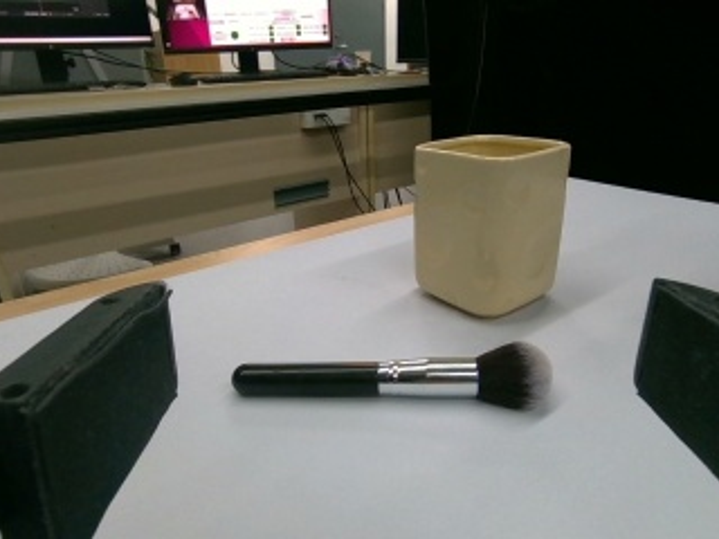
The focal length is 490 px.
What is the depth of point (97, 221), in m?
1.34
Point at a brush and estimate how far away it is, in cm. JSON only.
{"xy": [504, 376], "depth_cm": 23.9}
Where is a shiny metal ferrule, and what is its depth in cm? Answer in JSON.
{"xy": [428, 376], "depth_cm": 25.0}
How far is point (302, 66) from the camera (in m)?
2.00
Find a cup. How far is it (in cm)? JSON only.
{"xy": [490, 178], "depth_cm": 28.5}
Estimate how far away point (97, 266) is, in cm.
179.5
